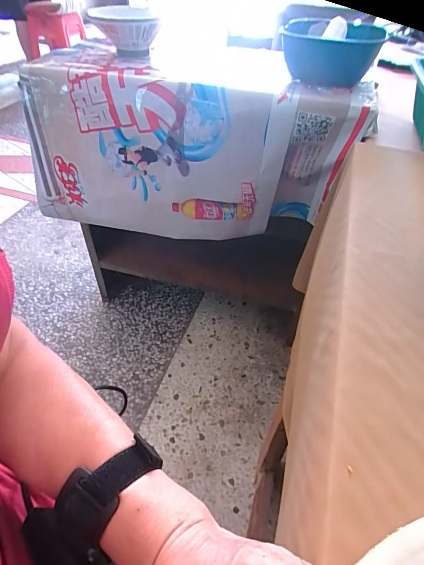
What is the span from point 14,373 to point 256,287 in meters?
0.91

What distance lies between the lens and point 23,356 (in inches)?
9.49

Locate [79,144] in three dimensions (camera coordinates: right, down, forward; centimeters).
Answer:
(-30.2, -31.5, 79.6)

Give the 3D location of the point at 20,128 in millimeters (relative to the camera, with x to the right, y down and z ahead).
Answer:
(-1268, -1021, 2306)

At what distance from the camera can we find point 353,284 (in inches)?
13.24

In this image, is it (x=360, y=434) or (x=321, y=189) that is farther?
(x=321, y=189)

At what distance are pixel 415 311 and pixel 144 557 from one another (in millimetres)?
288

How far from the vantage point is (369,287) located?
0.34 m

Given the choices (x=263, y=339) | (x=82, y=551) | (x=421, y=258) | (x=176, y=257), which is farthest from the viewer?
(x=263, y=339)

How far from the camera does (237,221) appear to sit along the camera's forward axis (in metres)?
0.86

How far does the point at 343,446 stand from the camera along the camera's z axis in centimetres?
23.0

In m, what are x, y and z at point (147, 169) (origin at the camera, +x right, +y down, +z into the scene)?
(-0.146, -0.255, 0.787)

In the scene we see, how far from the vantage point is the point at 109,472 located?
215 mm

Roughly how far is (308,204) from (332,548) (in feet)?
2.53

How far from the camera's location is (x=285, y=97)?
65.5 cm

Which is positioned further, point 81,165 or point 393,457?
point 81,165

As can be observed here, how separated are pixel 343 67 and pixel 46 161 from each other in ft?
2.26

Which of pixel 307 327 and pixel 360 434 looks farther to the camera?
pixel 307 327

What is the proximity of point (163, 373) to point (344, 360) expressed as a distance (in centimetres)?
87.2

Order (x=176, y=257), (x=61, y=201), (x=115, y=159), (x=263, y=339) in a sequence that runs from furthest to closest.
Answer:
(x=263, y=339) > (x=176, y=257) > (x=61, y=201) > (x=115, y=159)

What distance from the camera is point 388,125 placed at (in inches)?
26.52

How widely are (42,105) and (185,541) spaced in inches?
34.19

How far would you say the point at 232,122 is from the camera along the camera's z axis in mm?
695
